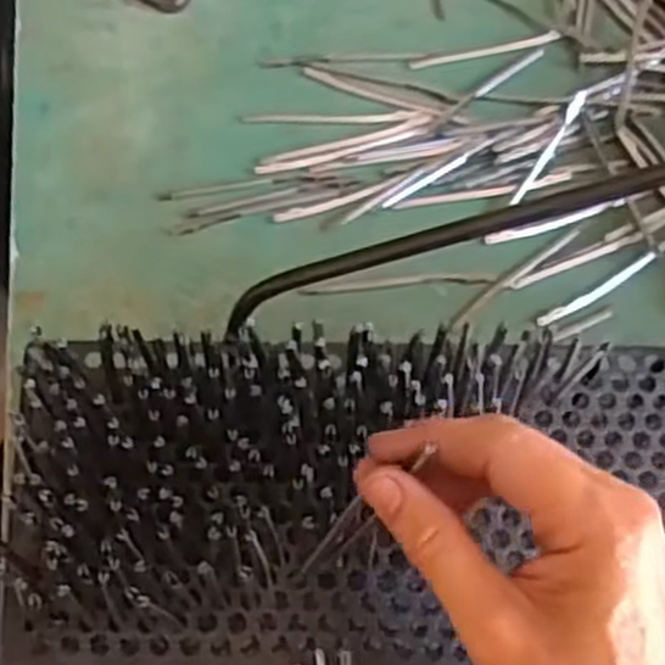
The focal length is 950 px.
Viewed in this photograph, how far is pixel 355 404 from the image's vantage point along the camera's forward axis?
36.6 centimetres

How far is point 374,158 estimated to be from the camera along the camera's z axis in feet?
1.83

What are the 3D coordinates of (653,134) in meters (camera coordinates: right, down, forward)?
(0.184, -0.114, 0.571)

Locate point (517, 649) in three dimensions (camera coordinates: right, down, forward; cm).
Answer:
(5.3, 9.2, 27.6)

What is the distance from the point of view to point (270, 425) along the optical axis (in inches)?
14.14

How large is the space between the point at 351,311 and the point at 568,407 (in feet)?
0.46

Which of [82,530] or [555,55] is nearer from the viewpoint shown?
[82,530]

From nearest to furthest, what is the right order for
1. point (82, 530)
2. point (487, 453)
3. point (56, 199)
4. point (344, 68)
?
point (487, 453), point (82, 530), point (56, 199), point (344, 68)

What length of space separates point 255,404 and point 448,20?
13.68 inches

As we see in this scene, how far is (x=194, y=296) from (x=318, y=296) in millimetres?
68

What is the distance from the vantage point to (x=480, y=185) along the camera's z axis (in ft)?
1.82

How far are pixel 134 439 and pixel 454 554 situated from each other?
131 mm

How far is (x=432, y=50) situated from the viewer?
588 mm

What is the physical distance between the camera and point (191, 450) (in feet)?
1.15

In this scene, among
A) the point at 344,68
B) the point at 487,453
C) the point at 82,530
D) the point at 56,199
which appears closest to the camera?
the point at 487,453

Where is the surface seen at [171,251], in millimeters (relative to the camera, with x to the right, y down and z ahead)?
(-91, -45, 524)

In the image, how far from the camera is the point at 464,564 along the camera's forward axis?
288 mm

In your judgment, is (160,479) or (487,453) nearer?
(487,453)

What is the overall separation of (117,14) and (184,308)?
20.4cm

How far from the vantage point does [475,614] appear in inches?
11.13

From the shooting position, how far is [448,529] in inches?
11.49

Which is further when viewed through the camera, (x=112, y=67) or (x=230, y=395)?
(x=112, y=67)

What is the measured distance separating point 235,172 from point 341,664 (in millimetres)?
296
